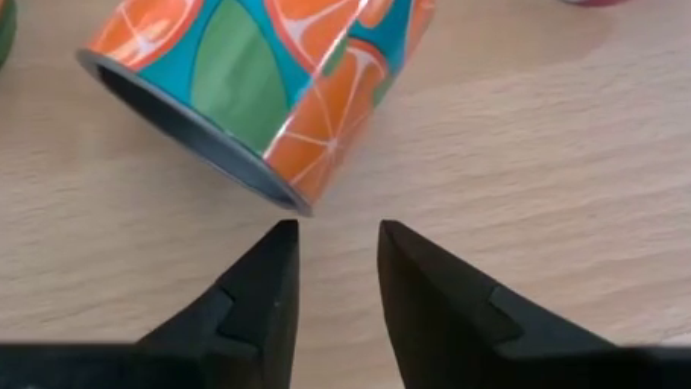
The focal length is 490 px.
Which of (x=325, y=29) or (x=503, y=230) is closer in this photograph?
(x=325, y=29)

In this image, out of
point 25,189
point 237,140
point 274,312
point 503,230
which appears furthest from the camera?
point 503,230

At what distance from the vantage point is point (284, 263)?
0.270 ft

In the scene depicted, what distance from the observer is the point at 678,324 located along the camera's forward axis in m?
0.17

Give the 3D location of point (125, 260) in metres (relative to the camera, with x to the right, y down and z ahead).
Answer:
(-0.063, 0.019, 0.137)

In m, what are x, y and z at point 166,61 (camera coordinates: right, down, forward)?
(-0.032, -0.023, 0.084)

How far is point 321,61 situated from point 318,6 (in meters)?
0.01

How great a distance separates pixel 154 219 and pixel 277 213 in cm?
3.6

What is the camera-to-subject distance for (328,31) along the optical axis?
0.306 ft

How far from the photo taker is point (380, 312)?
0.15m

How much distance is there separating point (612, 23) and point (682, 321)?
9.9 centimetres

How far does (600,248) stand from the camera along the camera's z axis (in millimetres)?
164

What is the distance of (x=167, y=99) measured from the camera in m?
0.09

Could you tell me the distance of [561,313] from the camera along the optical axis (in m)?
0.16

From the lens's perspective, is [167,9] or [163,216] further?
[163,216]

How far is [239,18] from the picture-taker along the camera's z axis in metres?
0.09

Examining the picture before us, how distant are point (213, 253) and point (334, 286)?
0.121ft

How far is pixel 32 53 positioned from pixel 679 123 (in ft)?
0.68

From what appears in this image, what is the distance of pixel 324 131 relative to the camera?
0.10m

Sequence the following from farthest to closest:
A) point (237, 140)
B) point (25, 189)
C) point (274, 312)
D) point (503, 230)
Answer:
point (503, 230) > point (25, 189) > point (237, 140) > point (274, 312)

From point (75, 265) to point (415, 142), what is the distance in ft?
0.35

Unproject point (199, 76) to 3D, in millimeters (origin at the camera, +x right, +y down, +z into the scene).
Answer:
(-26, -21, 85)

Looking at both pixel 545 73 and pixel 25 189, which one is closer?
pixel 25 189
